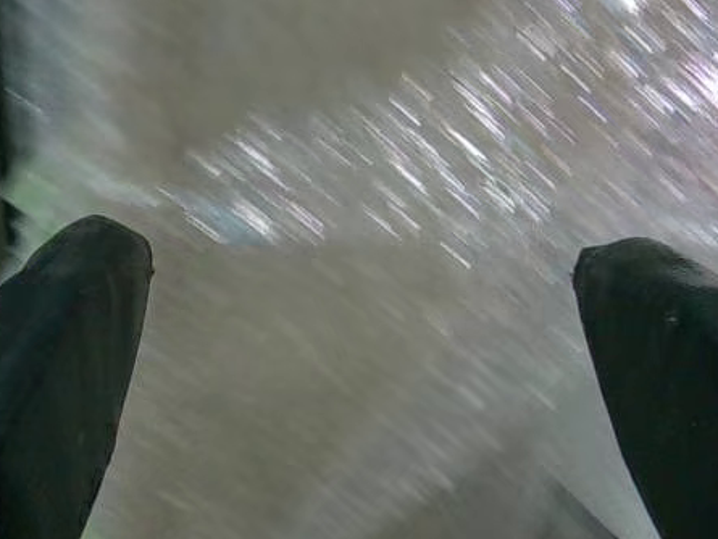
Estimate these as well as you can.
3D dist the point at (x=651, y=173) to the point at (x=438, y=217): 0.060 metres
the point at (x=438, y=217) range from camera: 0.167 metres
true distance the point at (x=684, y=442) to the point at (x=426, y=205): 0.095 metres
distance the point at (x=231, y=213) to the point at (x=621, y=334): 0.093 metres
depth to the point at (x=621, y=334): 0.092 metres
distance from camera to the point at (x=684, y=442): 0.078 metres
camera distance the point at (x=651, y=173) minus the point at (x=231, y=213): 0.025 metres
